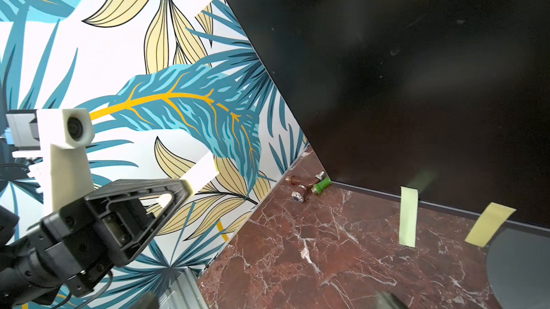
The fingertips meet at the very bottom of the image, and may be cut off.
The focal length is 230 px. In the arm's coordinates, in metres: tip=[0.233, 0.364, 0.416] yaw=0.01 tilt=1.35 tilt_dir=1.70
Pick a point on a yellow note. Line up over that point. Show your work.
Yellow note: at (489, 224)
Spot straight below the gripper: below the image
Offset right in the image ≈ 0.169 m
Offset up in the image ≈ 0.128 m
Image right, in the arm's axes = (cos(yaw), sin(yaw)) = (cos(0.01), sin(0.01)) = (1.000, 0.010)
Image up, in the arm's axes = (-sin(yaw), cos(yaw)) = (-0.010, 1.000)
Move = offset right × image right + offset up × image up = 0.169 × (1.000, 0.010) + 0.128 × (-0.010, 1.000) = (0.168, 0.130) m
Goal = tip + move = (0.233, 0.364) + (0.168, 0.130) = (0.401, 0.494) m
Distance to move = √(0.168² + 0.130²) = 0.212 m
Lined up already (within 0.02 m)? 0.212 ≥ 0.02, so no
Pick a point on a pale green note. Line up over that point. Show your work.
Pale green note: at (408, 216)
Spot straight below the gripper: below the image
Offset right in the image ≈ 0.097 m
Offset up in the image ≈ 0.159 m
Image right, in the arm's axes = (cos(yaw), sin(yaw)) = (cos(0.01), sin(0.01)) = (1.000, 0.010)
Image up, in the arm's axes = (-sin(yaw), cos(yaw)) = (-0.010, 1.000)
Move = offset right × image right + offset up × image up = 0.097 × (1.000, 0.010) + 0.159 × (-0.010, 1.000) = (0.095, 0.160) m
Goal = tip + move = (0.233, 0.364) + (0.095, 0.160) = (0.328, 0.524) m
Distance to move = √(0.095² + 0.160²) = 0.186 m
Lined up already (within 0.02 m)? 0.186 ≥ 0.02, so no
